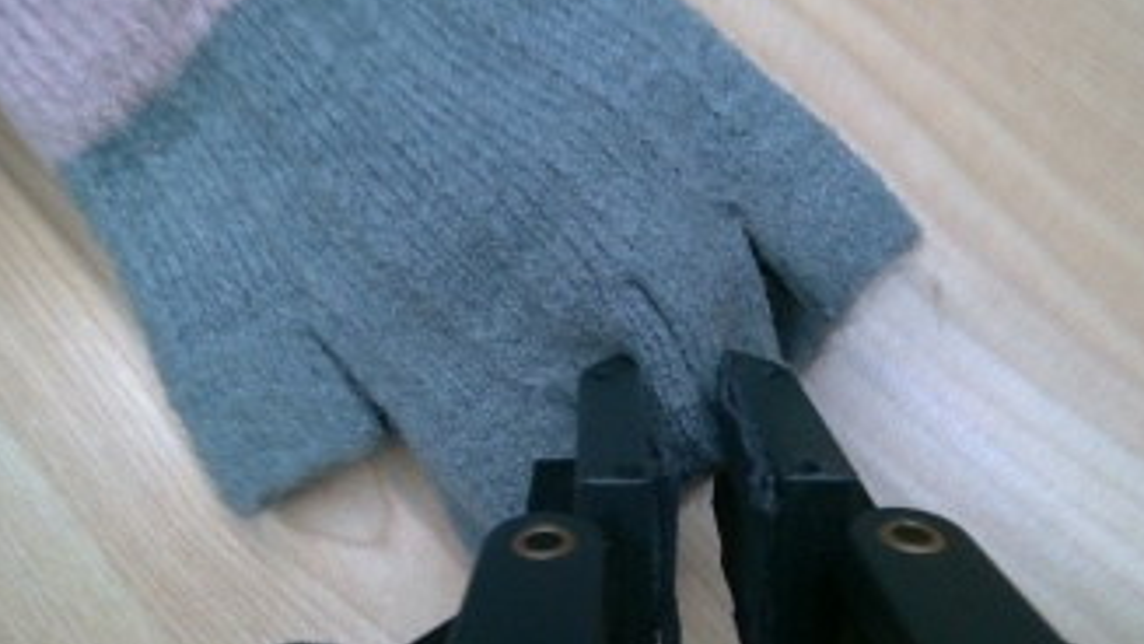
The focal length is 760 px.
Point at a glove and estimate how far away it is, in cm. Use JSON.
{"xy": [442, 176], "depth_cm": 10.2}
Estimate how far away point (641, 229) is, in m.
0.099
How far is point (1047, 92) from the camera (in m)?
0.154
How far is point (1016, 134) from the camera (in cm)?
15.1
